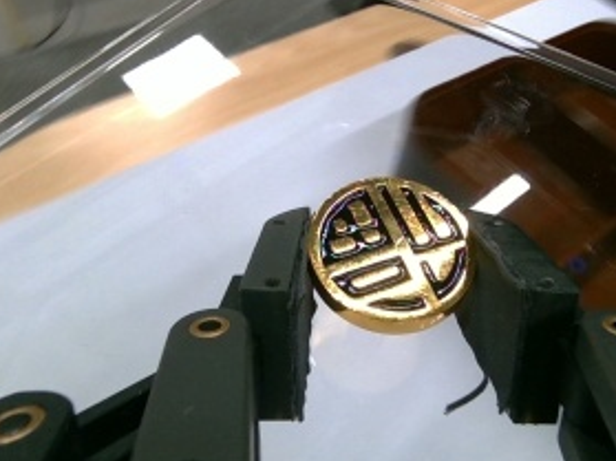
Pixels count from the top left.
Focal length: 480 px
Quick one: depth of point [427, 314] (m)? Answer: about 0.083 m
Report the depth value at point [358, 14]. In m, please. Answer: about 0.473 m
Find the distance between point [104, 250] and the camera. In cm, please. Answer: about 27.9 cm
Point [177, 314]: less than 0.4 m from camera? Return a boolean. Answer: true
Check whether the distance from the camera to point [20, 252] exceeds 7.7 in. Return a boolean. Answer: true
